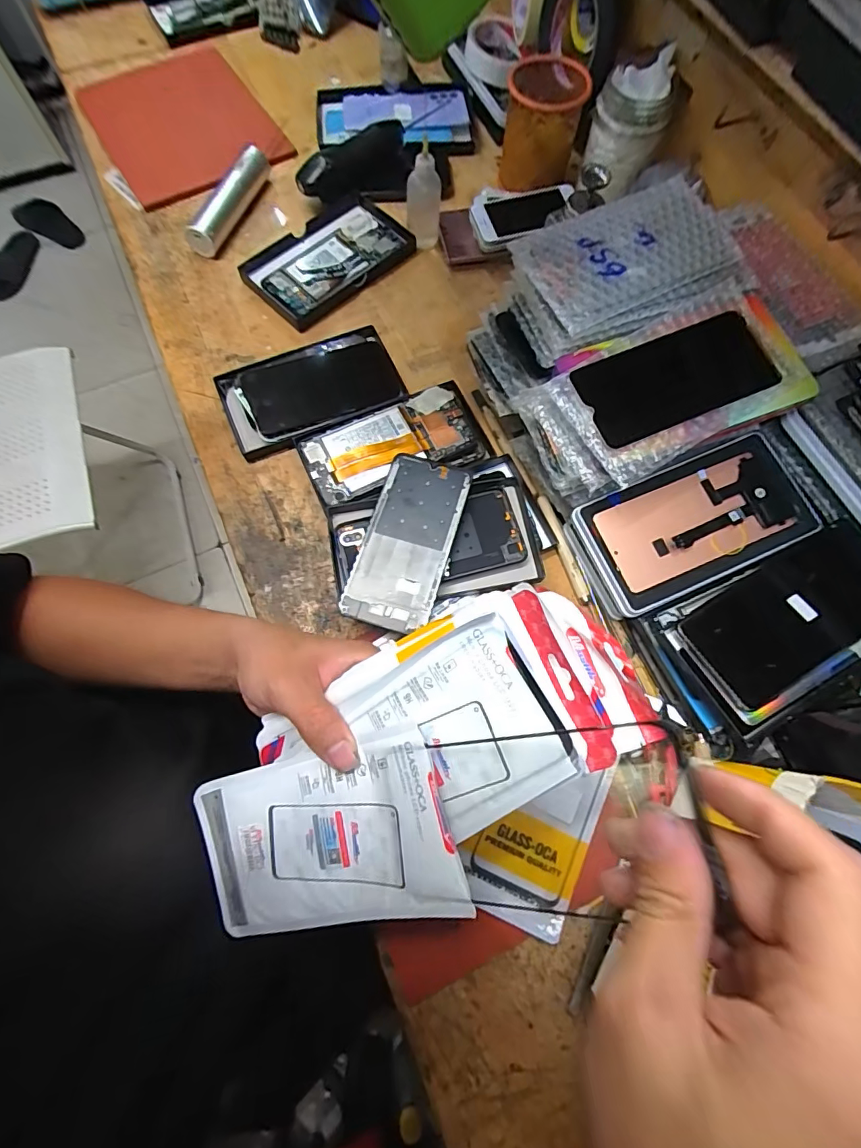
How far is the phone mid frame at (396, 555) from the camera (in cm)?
40.7
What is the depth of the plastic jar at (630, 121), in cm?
49.4
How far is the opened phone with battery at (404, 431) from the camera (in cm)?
45.9
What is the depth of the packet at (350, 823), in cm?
27.4
